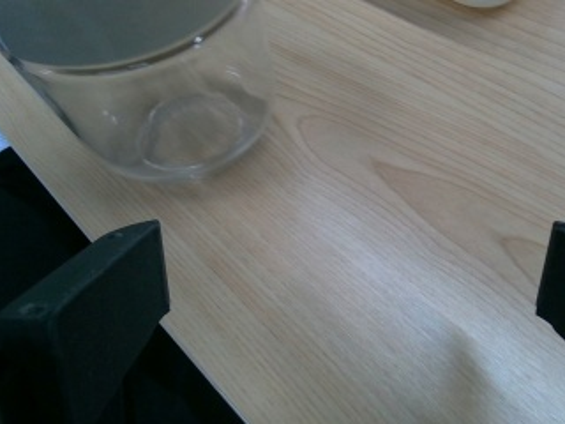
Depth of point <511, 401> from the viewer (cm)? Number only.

10.9

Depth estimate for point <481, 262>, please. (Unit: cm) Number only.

13.2

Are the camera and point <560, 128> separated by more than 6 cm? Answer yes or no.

yes

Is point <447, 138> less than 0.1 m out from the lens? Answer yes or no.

no

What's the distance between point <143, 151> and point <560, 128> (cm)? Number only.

17.9

